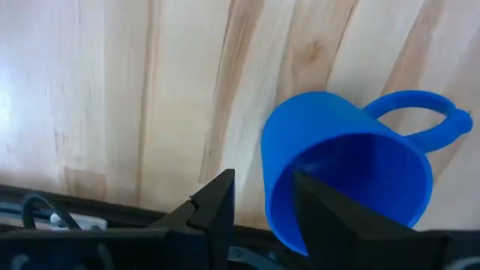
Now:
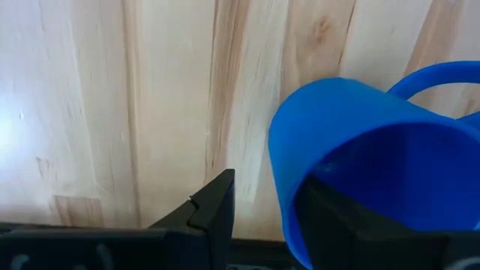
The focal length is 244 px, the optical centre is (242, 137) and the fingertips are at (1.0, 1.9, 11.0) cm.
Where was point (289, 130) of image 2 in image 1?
[278, 130]
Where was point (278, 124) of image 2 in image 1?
[271, 126]
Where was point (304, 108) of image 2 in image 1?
[292, 113]
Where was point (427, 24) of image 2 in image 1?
[402, 54]
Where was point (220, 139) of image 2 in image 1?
[218, 133]
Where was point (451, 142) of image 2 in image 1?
[401, 152]
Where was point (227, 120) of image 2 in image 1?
[227, 117]
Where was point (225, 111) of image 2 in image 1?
[226, 109]
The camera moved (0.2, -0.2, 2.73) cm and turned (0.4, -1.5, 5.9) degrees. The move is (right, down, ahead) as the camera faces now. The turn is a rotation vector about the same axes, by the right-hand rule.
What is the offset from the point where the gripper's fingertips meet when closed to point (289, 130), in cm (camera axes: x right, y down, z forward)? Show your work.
Same point in image 1: (278, 130)
Lens distortion: small
With the camera's turn undone = (278, 130) rotated by (-0.4, 1.5, -5.9) degrees = (284, 128)
Shift in x = 284 - 289 = -5 px, too small to triangulate
Depth by eye ≈ 12.3 cm
Right of the camera = (x - centre x) · depth / focal length = (289 - 242) · 12.3 / 244 = 2.4 cm
Down from the camera = (y - centre y) · depth / focal length = (130 - 137) · 12.3 / 244 = -0.4 cm
Offset = (right, down, depth) - fingertips = (2.4, -0.4, 12.3) - (1.0, 1.9, 11.0) = (1.4, -2.3, 1.3) cm
Between the fingers? no
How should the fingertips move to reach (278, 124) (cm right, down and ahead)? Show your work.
Same point in image 1: (271, 126)
Lens distortion: small
With the camera's turn undone = (271, 126) rotated by (-0.4, 1.5, -5.9) degrees = (276, 124)
Shift in x = 276 - 278 = -2 px, too small to triangulate
Depth by eye ≈ 15.1 cm
Right of the camera = (x - centre x) · depth / focal length = (278 - 242) · 15.1 / 244 = 2.2 cm
Down from the camera = (y - centre y) · depth / focal length = (124 - 137) · 15.1 / 244 = -0.8 cm
Offset = (right, down, depth) - fingertips = (2.2, -0.8, 15.1) - (1.0, 1.9, 11.0) = (1.2, -2.7, 4.1) cm
Between the fingers? no
